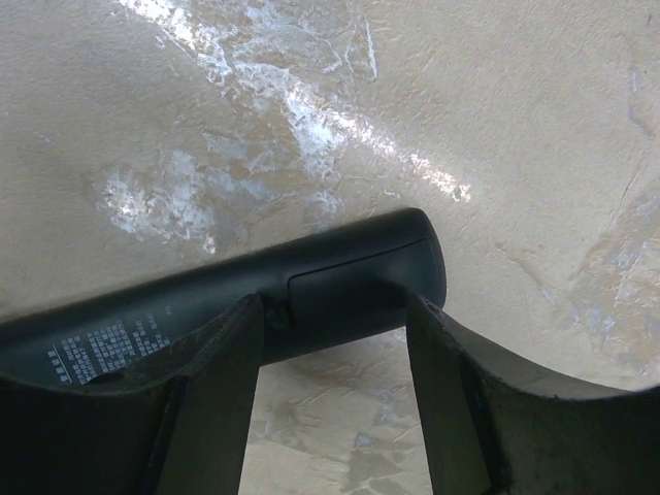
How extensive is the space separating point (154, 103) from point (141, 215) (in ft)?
0.138

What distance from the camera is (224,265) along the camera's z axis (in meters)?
0.155

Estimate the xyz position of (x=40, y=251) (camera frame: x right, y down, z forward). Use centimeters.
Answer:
(-11.5, -0.1, 15.5)

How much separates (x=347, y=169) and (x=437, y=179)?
0.126 ft

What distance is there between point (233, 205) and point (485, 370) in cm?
11.6

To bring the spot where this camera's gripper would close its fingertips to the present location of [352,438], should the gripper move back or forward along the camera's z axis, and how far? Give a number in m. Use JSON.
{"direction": "forward", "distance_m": 0.045}

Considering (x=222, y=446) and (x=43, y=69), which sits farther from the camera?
(x=43, y=69)

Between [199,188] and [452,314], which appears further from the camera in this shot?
[452,314]

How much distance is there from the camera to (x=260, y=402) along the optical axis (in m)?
0.184

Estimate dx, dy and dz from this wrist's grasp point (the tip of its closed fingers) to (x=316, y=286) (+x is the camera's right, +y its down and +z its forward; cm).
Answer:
(-0.7, -0.6, 0.4)

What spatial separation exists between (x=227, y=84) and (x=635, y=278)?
0.670ft

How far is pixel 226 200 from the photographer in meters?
0.160

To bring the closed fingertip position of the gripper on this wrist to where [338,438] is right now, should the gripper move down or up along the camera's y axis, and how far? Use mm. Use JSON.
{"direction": "down", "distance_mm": 71}

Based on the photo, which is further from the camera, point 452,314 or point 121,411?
point 452,314

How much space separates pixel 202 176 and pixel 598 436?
14.7 centimetres

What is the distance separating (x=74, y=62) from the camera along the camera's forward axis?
0.464 ft

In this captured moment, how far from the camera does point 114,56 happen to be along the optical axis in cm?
14.3

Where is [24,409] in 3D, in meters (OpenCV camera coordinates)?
(-0.031, 0.015, 0.040)

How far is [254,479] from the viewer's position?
193 mm

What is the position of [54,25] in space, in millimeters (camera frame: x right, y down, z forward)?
(-98, -79, 138)

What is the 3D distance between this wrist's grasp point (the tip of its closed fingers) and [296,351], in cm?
2.9

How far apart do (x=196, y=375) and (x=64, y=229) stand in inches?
4.50

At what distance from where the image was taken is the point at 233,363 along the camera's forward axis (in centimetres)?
10.5

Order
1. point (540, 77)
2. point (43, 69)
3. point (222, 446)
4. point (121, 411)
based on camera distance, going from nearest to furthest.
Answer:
point (121, 411) < point (222, 446) < point (43, 69) < point (540, 77)

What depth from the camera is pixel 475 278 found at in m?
0.182

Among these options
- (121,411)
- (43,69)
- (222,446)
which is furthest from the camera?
(43,69)

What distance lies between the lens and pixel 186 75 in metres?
0.147
